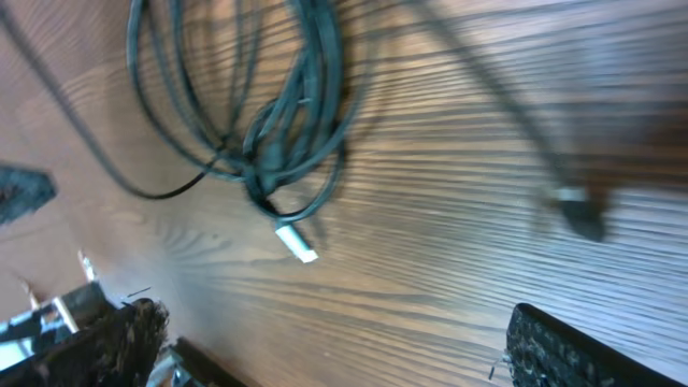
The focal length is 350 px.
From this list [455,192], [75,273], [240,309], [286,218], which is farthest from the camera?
[75,273]

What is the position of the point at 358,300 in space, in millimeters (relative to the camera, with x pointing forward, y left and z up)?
(213, -11, -66)

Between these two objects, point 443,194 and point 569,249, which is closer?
point 569,249

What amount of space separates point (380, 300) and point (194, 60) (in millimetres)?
193

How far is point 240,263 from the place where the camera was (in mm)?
294

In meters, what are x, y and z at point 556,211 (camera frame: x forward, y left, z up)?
(0.124, -0.077, -0.007)

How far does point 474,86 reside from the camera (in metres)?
0.13

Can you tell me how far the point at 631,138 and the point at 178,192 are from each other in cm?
32.0

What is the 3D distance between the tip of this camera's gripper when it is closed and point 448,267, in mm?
85

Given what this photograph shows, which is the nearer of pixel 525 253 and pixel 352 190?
pixel 525 253

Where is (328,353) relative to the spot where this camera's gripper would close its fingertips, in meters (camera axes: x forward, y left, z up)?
(0.163, 0.009, -0.085)

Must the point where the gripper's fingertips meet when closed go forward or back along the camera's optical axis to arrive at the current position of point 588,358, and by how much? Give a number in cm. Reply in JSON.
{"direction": "back", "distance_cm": 2.8}

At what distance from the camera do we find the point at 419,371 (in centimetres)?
20.2

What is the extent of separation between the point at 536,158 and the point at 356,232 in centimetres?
9.9

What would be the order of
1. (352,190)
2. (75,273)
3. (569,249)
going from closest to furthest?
(569,249) < (352,190) < (75,273)

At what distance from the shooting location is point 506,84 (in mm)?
119

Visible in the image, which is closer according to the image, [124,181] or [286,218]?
[286,218]

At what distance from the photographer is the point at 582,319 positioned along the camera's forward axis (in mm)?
133

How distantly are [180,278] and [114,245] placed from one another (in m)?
0.22

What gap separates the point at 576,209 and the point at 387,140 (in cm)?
7.7

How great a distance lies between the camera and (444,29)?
0.411 ft

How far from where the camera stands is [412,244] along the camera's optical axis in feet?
0.56

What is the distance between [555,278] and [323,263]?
13.0 cm

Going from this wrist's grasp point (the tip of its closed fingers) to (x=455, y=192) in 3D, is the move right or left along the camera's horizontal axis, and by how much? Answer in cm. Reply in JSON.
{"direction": "right", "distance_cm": 4.8}

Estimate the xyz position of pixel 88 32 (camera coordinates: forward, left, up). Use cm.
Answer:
(31.6, 23.1, 14.6)

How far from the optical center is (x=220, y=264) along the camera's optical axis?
0.32 m

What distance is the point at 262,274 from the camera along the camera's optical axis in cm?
27.6
